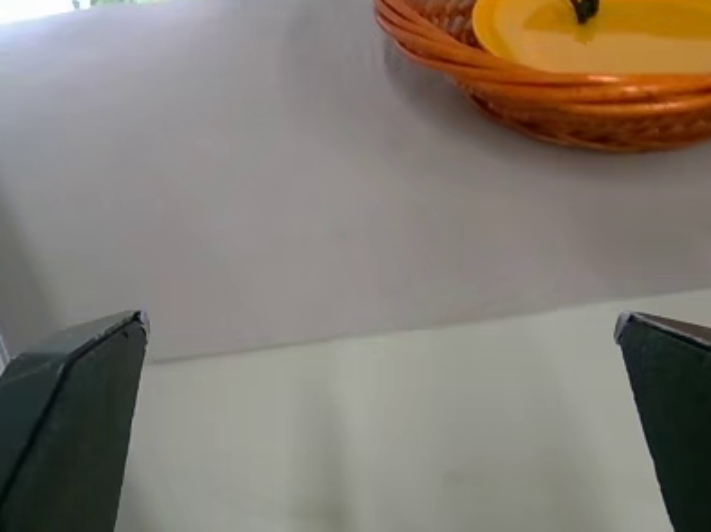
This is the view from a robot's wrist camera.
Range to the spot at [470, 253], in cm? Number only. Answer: 32.4
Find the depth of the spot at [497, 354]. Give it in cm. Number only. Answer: 27.9
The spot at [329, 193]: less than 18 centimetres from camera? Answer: No.
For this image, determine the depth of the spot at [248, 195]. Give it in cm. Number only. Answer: 37.1
